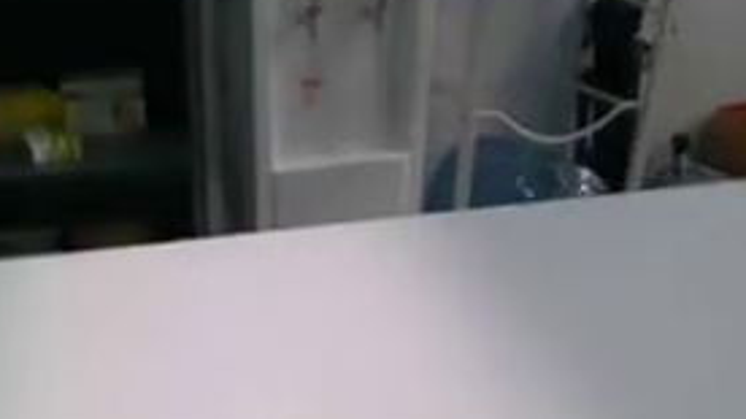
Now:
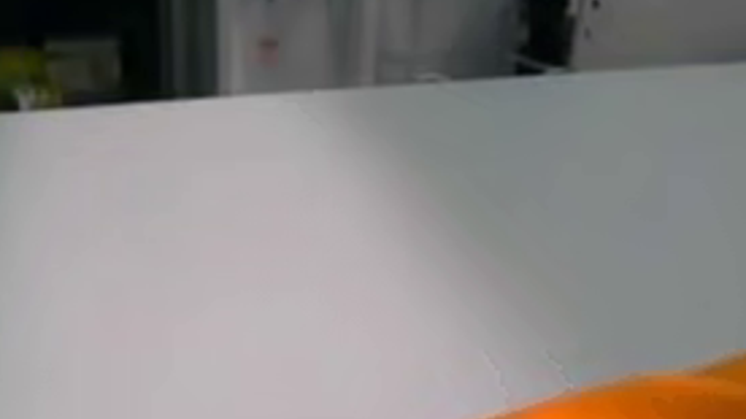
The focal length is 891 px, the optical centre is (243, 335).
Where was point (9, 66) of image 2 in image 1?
[22, 110]
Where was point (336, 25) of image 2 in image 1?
[387, 62]
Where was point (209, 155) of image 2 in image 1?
[284, 340]
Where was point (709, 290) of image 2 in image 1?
out of view
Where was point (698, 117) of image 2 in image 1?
out of view
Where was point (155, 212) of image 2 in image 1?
out of view
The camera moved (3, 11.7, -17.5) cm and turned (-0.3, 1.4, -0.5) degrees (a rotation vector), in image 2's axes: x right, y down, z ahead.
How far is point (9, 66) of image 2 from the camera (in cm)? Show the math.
Match in image 1: (22, 110)
Lens distortion: small
Corrected for the turn = (22, 110) rotated by (0.3, -1.4, 0.5) degrees = (0, 102)
Disparity in y = 102 - 66 = 36 px
Pixels from centre = 102 - 335 = -233 px
Depth = (focal length * move down - pixels from centre * move ahead) / disparity = (891 * 11.7 - (-233) * (-17.5)) / 36 = (10424.7 - 4077.5) / 36 = 6347.2 / 36 = 176.3 cm
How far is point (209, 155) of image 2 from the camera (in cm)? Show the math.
Match in image 1: (284, 340)
Lens distortion: small
Corrected for the turn = (284, 340) rotated by (0.3, -1.4, 0.5) degrees = (262, 336)
Disparity in y = 336 - 155 = 181 px
Pixels from centre = 336 - 335 = 1 px
Depth = (focal length * move down - pixels from centre * move ahead) / disparity = (891 * 11.7 - 1 * (-17.5)) / 181 = (10424.7 - (-17.5)) / 181 = 10442.2 / 181 = 57.7 cm
